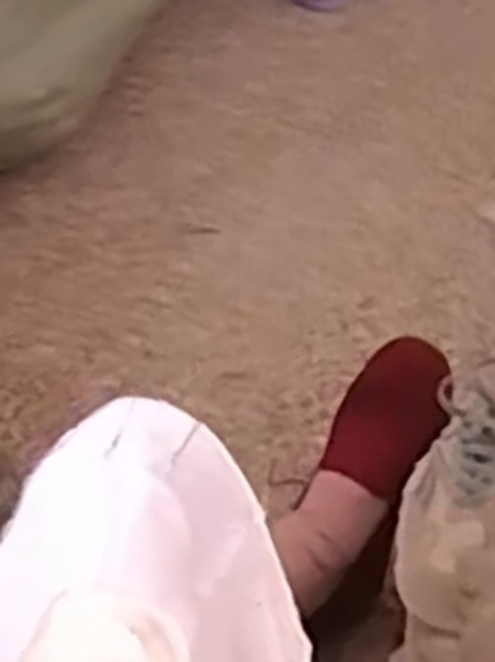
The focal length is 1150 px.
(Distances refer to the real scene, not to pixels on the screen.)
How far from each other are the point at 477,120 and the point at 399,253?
25.4 cm

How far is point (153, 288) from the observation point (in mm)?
1194

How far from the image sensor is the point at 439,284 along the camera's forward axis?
121.7 centimetres

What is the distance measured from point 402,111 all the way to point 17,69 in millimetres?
499

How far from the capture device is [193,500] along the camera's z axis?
19.56 inches

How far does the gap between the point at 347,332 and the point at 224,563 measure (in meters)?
0.691

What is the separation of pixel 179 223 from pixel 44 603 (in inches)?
31.68

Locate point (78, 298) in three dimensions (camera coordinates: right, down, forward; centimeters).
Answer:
(-17.9, -3.5, 121.7)

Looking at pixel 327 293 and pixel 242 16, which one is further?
pixel 242 16

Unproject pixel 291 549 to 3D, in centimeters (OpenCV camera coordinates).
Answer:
(3.3, 16.1, 89.5)

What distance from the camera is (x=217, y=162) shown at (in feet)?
4.204

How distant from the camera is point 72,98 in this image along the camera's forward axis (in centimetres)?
120.8

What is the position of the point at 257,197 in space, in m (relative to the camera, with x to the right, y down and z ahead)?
(0.011, -0.149, 1.269)

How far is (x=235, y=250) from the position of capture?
3.942 ft

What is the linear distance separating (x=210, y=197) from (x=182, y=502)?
2.512ft

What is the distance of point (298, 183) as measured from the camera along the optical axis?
130.6 centimetres

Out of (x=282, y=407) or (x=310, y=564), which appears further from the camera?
(x=282, y=407)

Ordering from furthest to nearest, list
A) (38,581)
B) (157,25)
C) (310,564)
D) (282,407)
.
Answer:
(157,25) > (282,407) > (310,564) > (38,581)

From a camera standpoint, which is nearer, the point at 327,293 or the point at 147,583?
the point at 147,583

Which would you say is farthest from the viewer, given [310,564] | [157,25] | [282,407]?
[157,25]

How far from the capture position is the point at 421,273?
122.6cm

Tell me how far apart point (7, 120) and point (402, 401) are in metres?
0.531

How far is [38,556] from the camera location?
43.5 centimetres
